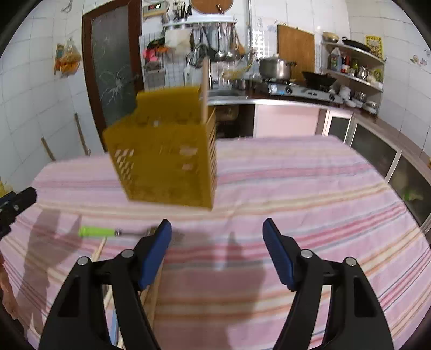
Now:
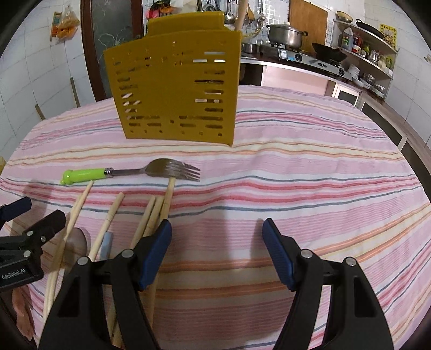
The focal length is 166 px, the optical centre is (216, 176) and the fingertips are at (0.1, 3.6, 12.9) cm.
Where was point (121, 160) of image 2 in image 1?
[127, 222]
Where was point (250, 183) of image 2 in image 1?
[223, 245]
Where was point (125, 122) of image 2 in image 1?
[126, 189]
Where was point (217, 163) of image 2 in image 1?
[198, 228]
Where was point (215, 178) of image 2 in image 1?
[196, 241]
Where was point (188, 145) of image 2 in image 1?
[178, 211]
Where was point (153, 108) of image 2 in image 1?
[147, 182]
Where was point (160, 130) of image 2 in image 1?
[154, 198]
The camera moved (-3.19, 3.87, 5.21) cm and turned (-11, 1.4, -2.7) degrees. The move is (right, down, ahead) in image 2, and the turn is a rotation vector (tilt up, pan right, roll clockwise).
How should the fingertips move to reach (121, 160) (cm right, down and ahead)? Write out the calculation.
Same point in image 1: (127, 222)
Lens distortion: too large to triangulate
Estimated depth ≈ 17.1 cm
Right of the camera ≈ -11.0 cm
Down from the camera ≈ -1.9 cm
From the fingertips = (right, down, depth) − fingertips = (-11.0, -1.9, 17.1) − (0.1, 3.6, 12.9) = (-11.1, -5.5, 4.2) cm
Between the fingers? no
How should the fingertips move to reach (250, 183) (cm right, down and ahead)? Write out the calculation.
Same point in image 1: (223, 245)
Lens distortion: small
Without the rotation = (223, 245) rotated by (11, -1.4, 2.7) degrees = (216, 210)
Parallax in x = 216 − 250 = -34 px
Pixels from centre = 216 − 216 = 0 px
Depth = (focal length × move right − pixels from centre × move ahead) ÷ parallax = (166 × (-3.19) − 0 × 5.21) ÷ (-34) = (-529.54 − 0) ÷ (-34) = -529.54 ÷ (-34) = 15.6 cm
Right of the camera = (x − centre x) × depth ÷ focal length = (250 − 216) × 15.6 ÷ 166 = 3.2 cm
Down from the camera = (y − centre y) × depth ÷ focal length = (183 − 176) × 15.6 ÷ 166 = 0.7 cm
From the fingertips = (right, down, depth) − fingertips = (3.2, 0.7, 15.6) − (0.1, 3.6, 12.9) = (3.1, -2.9, 2.7) cm
Between the fingers? no
